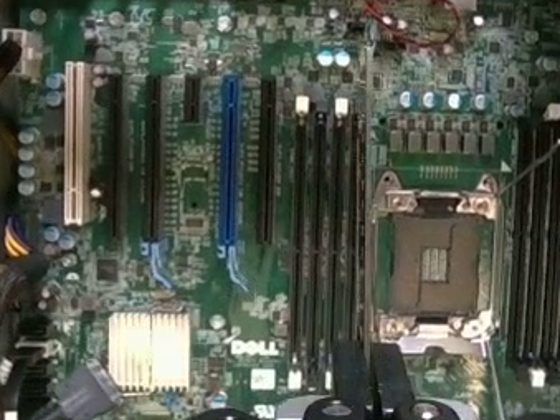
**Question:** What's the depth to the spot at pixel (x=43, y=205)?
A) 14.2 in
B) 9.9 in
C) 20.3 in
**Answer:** A

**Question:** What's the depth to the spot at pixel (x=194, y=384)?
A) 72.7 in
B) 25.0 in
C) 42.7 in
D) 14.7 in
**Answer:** D

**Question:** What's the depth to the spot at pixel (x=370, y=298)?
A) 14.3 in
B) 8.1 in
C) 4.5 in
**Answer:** A

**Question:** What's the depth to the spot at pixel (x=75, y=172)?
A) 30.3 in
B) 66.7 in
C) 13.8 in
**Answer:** C

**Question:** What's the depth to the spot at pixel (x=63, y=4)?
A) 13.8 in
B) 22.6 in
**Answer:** A

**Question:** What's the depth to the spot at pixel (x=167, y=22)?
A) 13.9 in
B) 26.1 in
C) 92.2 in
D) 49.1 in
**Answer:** A

